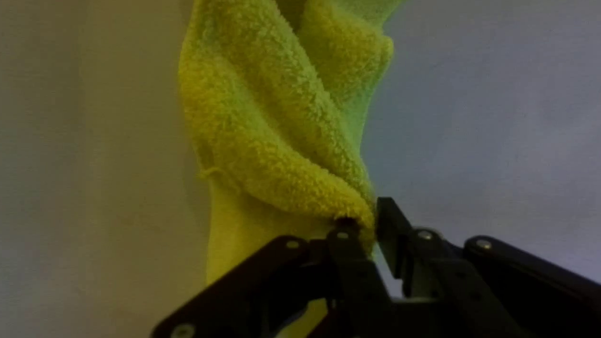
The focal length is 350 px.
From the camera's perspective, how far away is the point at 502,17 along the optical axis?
0.189m

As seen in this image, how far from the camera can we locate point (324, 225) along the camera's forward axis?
0.157 m

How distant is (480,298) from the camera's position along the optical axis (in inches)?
3.44

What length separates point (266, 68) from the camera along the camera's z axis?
0.474 ft

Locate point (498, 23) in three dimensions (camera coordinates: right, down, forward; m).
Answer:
(0.108, -0.079, 0.190)

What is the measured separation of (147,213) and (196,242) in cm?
3.7

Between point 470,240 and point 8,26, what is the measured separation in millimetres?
235

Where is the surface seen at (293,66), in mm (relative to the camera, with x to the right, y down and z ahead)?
(-3, -42, 144)

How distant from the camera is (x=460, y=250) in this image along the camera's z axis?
0.127 meters

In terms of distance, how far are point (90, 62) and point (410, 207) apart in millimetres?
209

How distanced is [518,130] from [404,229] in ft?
0.439

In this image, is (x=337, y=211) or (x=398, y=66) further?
(x=398, y=66)

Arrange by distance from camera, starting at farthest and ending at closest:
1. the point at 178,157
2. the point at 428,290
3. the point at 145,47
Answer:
the point at 178,157, the point at 145,47, the point at 428,290

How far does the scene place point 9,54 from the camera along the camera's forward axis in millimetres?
183

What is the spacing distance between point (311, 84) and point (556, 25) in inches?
5.88

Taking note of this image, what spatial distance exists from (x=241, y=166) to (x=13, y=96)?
14.3 cm

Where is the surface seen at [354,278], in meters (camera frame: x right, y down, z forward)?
(0.015, 0.030, 0.095)

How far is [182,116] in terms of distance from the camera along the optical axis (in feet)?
0.661

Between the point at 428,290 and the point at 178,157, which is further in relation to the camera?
the point at 178,157

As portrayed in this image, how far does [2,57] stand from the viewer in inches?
7.21

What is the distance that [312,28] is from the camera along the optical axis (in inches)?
6.07

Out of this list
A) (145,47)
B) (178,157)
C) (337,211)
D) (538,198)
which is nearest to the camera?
(337,211)

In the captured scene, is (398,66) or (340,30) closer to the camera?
(340,30)
